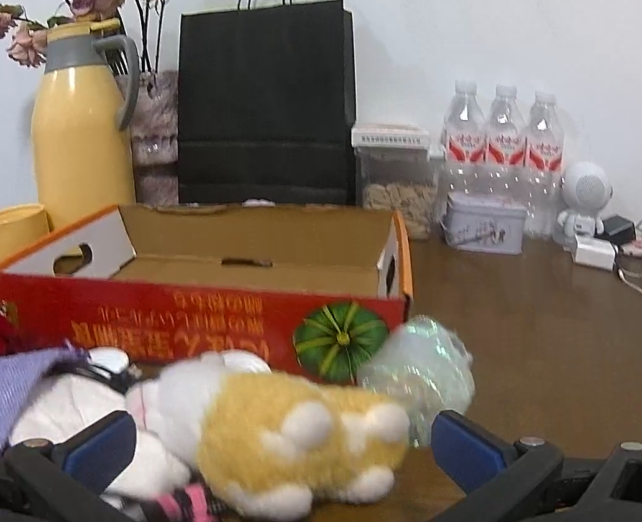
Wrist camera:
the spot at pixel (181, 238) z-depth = 0.521 meters
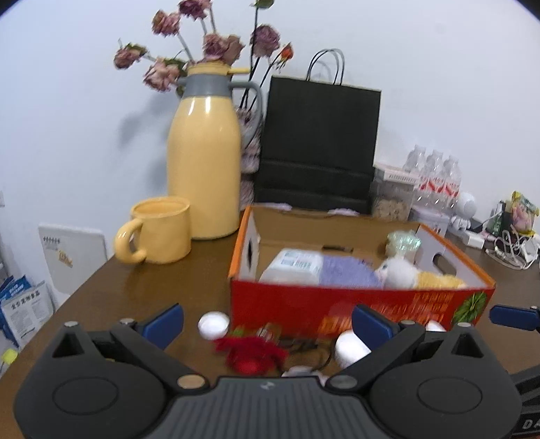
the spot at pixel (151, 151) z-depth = 0.688 meters
